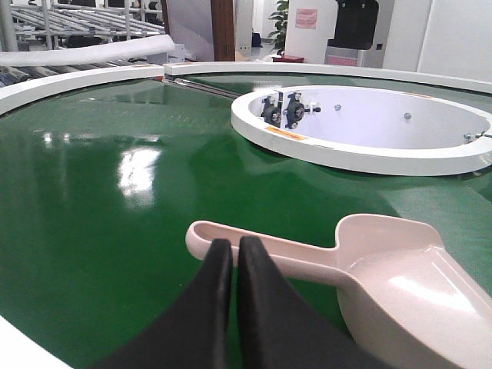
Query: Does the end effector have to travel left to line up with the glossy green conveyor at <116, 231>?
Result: Yep
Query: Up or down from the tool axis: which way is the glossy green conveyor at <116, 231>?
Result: Down
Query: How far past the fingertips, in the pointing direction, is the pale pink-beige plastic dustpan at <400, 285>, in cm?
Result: 19.4 centimetres
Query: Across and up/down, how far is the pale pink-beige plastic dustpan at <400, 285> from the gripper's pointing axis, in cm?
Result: 16.2 centimetres right and 16.8 centimetres down
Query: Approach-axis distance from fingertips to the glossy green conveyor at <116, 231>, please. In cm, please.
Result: 27.8 centimetres
